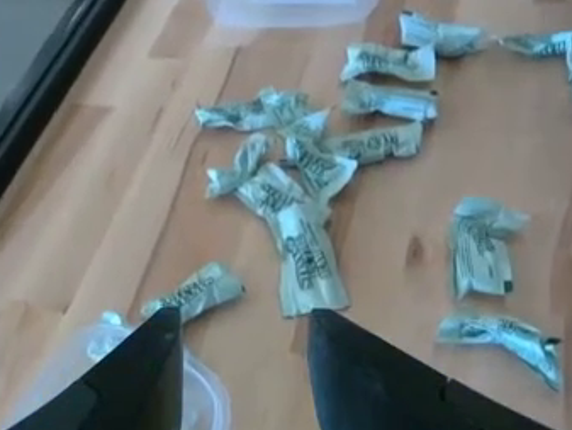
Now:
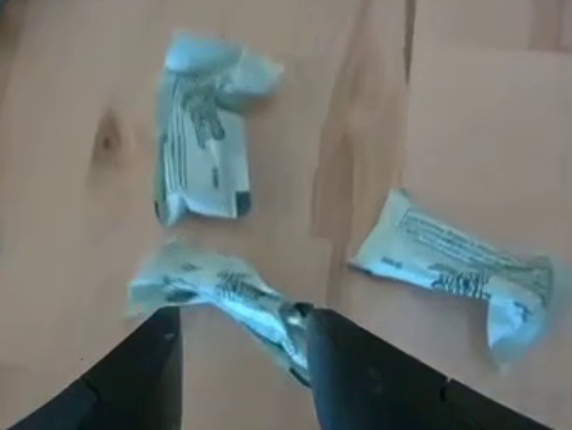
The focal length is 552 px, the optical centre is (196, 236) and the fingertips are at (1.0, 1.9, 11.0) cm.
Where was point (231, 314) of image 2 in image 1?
[506, 345]
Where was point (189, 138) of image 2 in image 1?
[472, 249]
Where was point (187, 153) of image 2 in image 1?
[472, 257]
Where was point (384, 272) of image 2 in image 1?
out of view
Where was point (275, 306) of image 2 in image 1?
[536, 339]
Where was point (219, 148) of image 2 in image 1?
[492, 256]
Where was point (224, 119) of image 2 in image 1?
[493, 241]
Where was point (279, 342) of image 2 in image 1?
[536, 363]
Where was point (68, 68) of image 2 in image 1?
[389, 212]
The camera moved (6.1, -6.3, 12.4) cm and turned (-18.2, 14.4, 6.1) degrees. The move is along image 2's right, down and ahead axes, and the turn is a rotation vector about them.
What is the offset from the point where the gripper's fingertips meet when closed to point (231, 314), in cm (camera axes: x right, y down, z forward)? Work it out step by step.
In image 1: (506, 345)
Lens distortion: small
With the camera's turn undone = (506, 345) rotated by (18.2, -14.4, -6.1) degrees = (342, 142)
Disparity in y = 142 - 314 = -172 px
Pixels from centre = 142 - 236 = -94 px
Depth = (focal length * move down - pixels from centre * move ahead) / disparity = (552 * (-6.3) - (-94) * 12.4) / (-172) = (-3477.6 - (-1165.6)) / (-172) = -2312 / (-172) = 13.4 cm
Right of the camera = (x - centre x) * depth / focal length = (231 - 196) * 13.4 / 552 = 0.8 cm
Down from the camera = (y - centre y) * depth / focal length = (314 - 236) * 13.4 / 552 = 1.9 cm
Offset = (right, down, depth) - fingertips = (0.8, 1.9, 13.4) - (1.0, 1.9, 11.0) = (-0.2, 0.0, 2.4) cm
Between the fingers? no
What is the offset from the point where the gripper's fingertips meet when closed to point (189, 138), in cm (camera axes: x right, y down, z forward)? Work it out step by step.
In image 1: (472, 249)
Lens distortion: small
With the camera's turn undone = (472, 249) rotated by (18.2, -14.4, -6.1) degrees = (314, 53)
Disparity in x = 314 - 189 = 125 px
Pixels from centre = 314 - 196 = 118 px
Depth = (focal length * move right - pixels from centre * move ahead) / disparity = (552 * 6.1 - 118 * 12.4) / 125 = (3367.2 - 1463.2) / 125 = 1904 / 125 = 15.2 cm
Right of the camera = (x - centre x) * depth / focal length = (189 - 196) * 15.2 / 552 = -0.2 cm
Down from the camera = (y - centre y) * depth / focal length = (138 - 236) * 15.2 / 552 = -2.7 cm
Offset = (right, down, depth) - fingertips = (-0.2, -2.7, 15.2) - (1.0, 1.9, 11.0) = (-1.2, -4.6, 4.2) cm
Between the fingers? no
